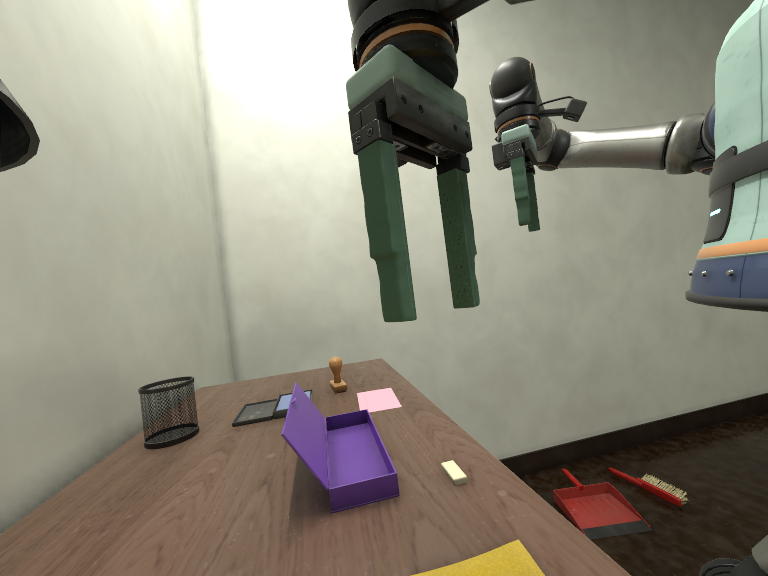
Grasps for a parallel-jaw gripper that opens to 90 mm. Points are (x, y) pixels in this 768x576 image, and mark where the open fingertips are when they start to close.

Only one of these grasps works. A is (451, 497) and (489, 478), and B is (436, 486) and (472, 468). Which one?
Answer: B

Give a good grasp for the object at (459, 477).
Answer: [[437, 479], [469, 471]]

